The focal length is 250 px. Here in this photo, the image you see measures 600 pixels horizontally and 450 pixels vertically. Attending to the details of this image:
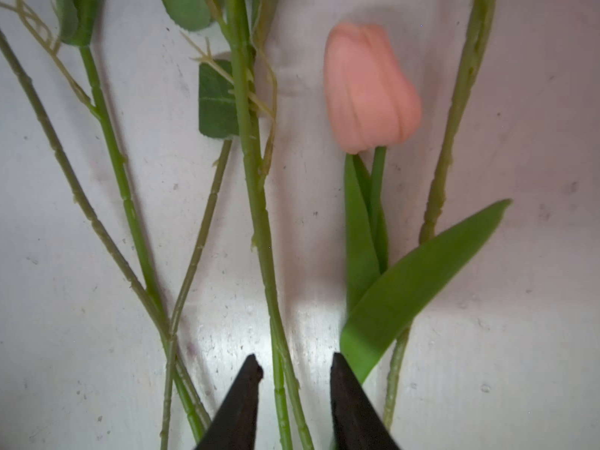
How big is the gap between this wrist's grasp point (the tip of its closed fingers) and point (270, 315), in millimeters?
39

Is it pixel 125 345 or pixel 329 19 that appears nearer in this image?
pixel 329 19

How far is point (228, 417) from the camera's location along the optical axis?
0.06 m

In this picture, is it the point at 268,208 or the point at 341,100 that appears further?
the point at 268,208

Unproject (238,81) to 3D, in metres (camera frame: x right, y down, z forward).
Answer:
(-0.028, -0.060, 0.112)

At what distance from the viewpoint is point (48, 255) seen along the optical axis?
0.15 metres

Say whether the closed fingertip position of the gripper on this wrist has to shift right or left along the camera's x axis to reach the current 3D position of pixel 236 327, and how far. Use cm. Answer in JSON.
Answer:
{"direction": "left", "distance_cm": 3.4}

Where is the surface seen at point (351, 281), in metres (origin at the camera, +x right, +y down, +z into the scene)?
(0.024, 0.025, 0.121)

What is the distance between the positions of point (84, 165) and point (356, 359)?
0.18 metres

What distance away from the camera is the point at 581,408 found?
12.8 cm

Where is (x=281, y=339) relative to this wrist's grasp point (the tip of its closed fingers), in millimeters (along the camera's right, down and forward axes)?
(-7, 6, 38)

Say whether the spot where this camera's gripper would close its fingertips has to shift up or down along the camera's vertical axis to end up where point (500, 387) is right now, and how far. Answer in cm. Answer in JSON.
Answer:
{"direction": "down", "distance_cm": 2.7}

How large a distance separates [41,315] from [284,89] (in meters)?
0.20

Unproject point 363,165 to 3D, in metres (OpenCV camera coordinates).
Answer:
(0.030, -0.026, 0.121)

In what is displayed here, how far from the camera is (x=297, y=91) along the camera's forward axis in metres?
0.12

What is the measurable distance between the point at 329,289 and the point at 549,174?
114 millimetres

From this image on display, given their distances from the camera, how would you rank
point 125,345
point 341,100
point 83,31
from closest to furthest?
point 341,100, point 83,31, point 125,345

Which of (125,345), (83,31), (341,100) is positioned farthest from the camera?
(125,345)

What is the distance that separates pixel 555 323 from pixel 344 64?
150 millimetres

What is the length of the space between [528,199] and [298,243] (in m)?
0.11

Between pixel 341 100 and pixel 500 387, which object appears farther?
pixel 500 387

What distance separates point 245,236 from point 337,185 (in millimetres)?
55

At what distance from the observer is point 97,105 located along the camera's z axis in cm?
13.1

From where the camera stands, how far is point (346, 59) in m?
0.10

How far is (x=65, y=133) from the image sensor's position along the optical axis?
13.9cm

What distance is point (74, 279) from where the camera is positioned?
0.15 metres

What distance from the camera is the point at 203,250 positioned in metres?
0.14
